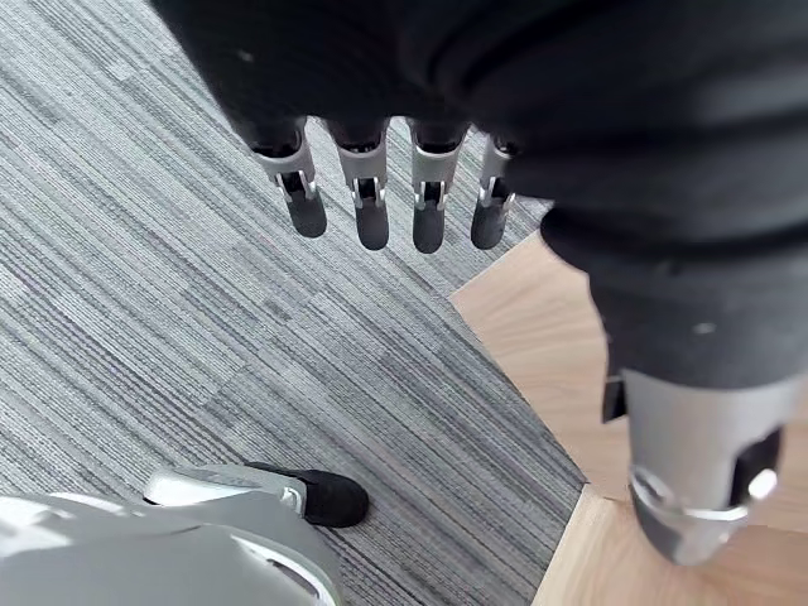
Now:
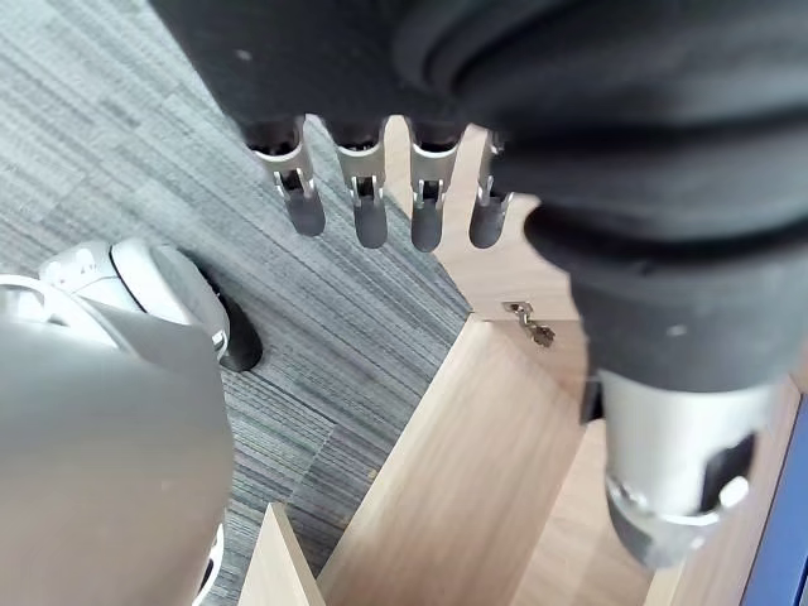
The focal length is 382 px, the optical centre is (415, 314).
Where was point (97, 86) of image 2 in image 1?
[262, 291]
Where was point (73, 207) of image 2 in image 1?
[231, 391]
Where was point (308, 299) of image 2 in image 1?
[417, 470]
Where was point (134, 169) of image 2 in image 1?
[281, 355]
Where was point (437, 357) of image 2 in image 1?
[552, 538]
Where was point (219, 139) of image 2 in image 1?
[348, 324]
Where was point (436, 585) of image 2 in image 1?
out of view
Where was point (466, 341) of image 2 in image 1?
[585, 520]
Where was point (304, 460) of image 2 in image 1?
out of view
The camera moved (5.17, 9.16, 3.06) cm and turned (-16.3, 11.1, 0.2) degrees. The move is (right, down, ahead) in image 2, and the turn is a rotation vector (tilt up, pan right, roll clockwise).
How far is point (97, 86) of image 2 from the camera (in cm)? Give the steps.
Match in image 1: (262, 291)
Lens distortion: small
Corrected for the turn = (262, 291) rotated by (16.3, -11.1, -0.2) degrees = (153, 168)
Shift in y = 168 - 86 = 82 px
Pixels from centre = 168 - 314 = -146 px
Depth = (focal length × move down - pixels from centre × move ahead) / shift = (382 × 9.16 - (-146) × 3.06) / 82 = (3499.12 - (-446.76)) / 82 = 3945.88 / 82 = 48.1 cm
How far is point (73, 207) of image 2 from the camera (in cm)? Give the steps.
Match in image 1: (231, 391)
Lens distortion: small
Corrected for the turn = (231, 391) rotated by (16.3, -11.1, -0.2) degrees = (133, 284)
Shift in y = 284 - 207 = 77 px
Pixels from centre = 284 - 314 = -30 px
Depth = (focal length × move down - pixels from centre × move ahead) / shift = (382 × 9.16 - (-30) × 3.06) / 77 = (3499.12 - (-91.8)) / 77 = 3590.92 / 77 = 46.6 cm
